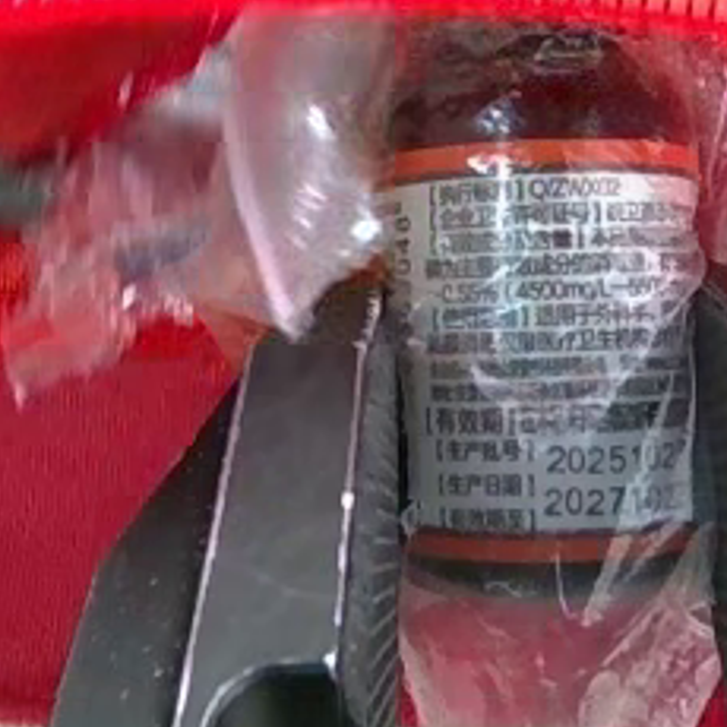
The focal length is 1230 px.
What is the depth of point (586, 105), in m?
0.086
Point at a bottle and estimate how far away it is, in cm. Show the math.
Location: (538, 181)
Edges: (396, 309), (687, 309)
Size in pixels = 687 − 396 = 291 px
True size ≈ 2.1 cm
Depth = focal length × true size ÷ size in pixels = 1230 × 2.1 ÷ 291 = 8.9 cm
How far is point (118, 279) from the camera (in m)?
0.094
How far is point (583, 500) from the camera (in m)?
0.084
